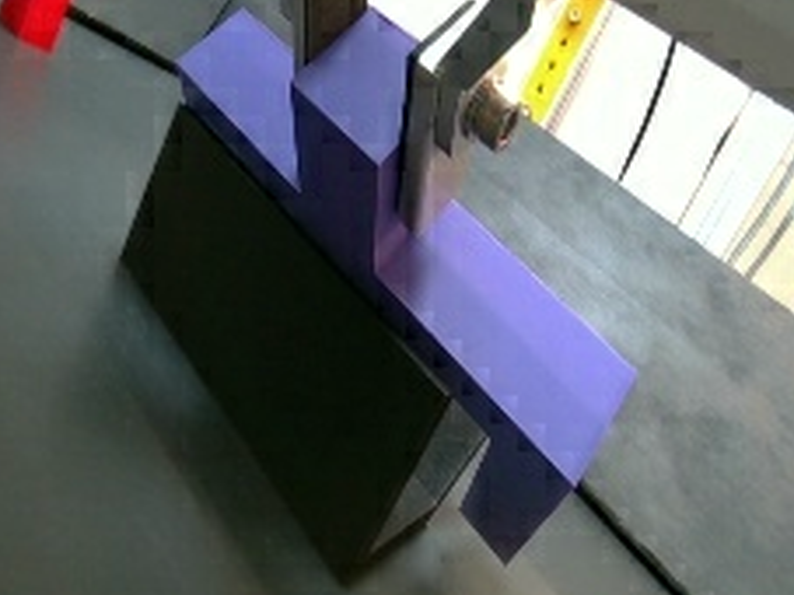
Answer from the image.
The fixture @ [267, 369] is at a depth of 0.162 meters.
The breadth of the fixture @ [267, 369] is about 0.054 meters.
